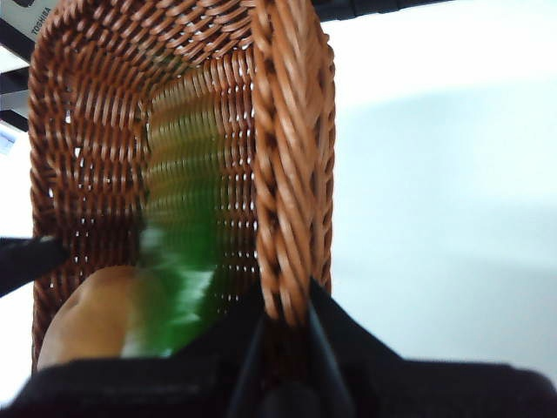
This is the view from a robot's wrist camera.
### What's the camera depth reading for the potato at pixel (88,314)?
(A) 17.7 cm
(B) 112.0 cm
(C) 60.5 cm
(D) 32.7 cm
(A)

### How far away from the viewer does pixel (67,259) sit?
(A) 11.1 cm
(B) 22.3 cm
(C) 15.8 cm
(B)

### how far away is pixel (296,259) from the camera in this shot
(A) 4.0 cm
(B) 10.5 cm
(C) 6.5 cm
(B)

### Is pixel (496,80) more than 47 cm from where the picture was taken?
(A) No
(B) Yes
(A)

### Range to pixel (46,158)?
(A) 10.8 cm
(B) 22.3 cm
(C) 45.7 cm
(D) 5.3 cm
(B)

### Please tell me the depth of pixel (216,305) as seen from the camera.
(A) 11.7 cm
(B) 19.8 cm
(B)

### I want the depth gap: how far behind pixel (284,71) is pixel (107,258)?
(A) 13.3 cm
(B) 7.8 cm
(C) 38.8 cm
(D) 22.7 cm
(A)

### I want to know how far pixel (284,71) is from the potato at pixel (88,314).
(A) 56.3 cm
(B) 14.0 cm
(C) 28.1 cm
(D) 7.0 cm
(B)

